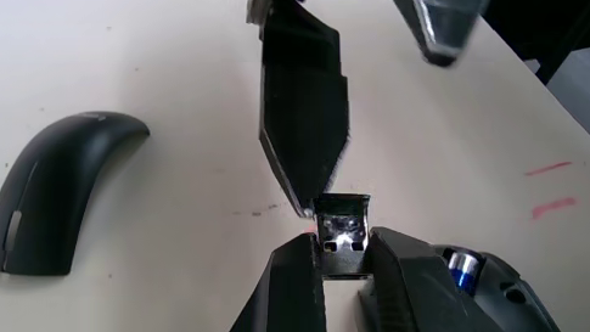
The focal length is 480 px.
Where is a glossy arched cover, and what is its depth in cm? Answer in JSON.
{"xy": [55, 190], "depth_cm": 22.8}
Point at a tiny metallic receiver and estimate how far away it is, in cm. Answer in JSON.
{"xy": [341, 232], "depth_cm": 10.5}
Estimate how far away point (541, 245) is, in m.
0.191
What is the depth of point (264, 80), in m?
0.141
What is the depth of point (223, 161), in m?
0.253
